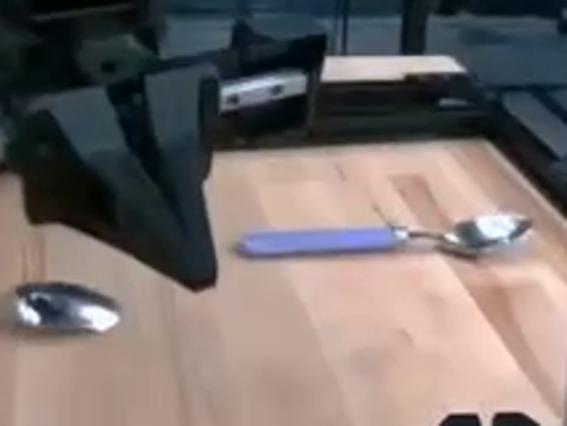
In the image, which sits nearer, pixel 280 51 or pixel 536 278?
pixel 280 51

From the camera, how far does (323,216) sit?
20.66 inches

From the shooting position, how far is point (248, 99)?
362 millimetres

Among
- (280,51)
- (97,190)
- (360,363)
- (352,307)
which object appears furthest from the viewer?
(352,307)

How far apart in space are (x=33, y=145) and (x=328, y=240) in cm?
21.6

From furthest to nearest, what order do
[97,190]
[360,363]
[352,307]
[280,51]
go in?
[352,307], [360,363], [280,51], [97,190]

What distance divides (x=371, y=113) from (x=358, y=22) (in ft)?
10.54

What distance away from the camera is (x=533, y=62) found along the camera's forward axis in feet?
11.77

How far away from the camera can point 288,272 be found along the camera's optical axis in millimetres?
468

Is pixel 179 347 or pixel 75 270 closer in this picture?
pixel 179 347

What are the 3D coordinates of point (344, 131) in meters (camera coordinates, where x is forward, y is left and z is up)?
(0.622, -0.046, 0.057)

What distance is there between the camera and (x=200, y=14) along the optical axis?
3.88m

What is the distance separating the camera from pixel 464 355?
0.40 m

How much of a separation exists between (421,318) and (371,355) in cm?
4.2

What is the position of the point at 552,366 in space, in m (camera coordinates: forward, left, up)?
(0.398, -0.129, -0.073)

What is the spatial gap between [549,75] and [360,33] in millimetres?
805

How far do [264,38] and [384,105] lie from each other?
1.028 ft

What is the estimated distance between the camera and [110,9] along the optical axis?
12.55 inches

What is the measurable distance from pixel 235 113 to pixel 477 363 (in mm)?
159

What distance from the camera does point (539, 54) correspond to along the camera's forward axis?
145.04 inches

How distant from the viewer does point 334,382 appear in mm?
386

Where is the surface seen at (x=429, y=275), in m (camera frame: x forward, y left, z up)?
(0.468, -0.081, -0.034)

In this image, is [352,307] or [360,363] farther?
[352,307]
